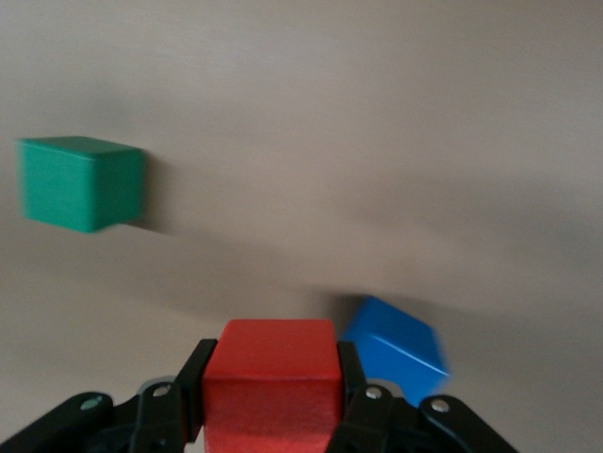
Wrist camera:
Q1. Given 0.5 m, is the point at <472, 359> nearer the camera than that?
A1. Yes

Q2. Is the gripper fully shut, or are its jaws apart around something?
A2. Its jaws are apart, with a red block between them.

Q3. Can you tell me whether the red block at <270, 387> or the green cube at <80, 182> is closer to the camera?
A3. The red block

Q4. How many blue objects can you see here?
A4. Just one.

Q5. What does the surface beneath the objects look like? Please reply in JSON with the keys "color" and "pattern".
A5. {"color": "greyish beige", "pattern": "plain"}

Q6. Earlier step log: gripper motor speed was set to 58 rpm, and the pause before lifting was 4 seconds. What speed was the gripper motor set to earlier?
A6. The gripper motor was set to 58 rpm.

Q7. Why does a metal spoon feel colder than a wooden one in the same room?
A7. Metal conducts heat away from your hand faster than wood does, so it feels colder.

Q8. Depth order question: does the point at <515, 352> come after the blue cube at <395, 350> going away from the camera?
A8. Yes

